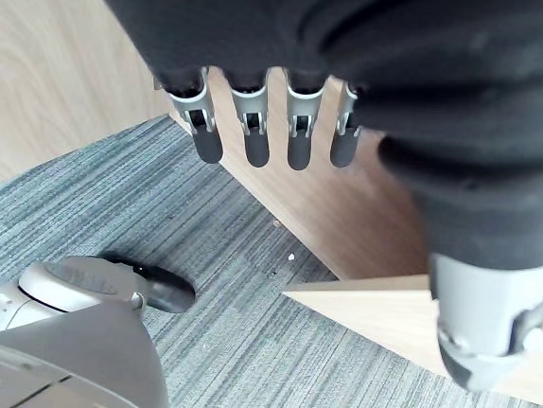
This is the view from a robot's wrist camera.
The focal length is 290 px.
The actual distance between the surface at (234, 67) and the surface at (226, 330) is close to 59.0 centimetres.
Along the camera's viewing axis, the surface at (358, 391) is 62.3 centimetres out.
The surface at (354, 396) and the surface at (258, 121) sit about 68.9 centimetres from each other.
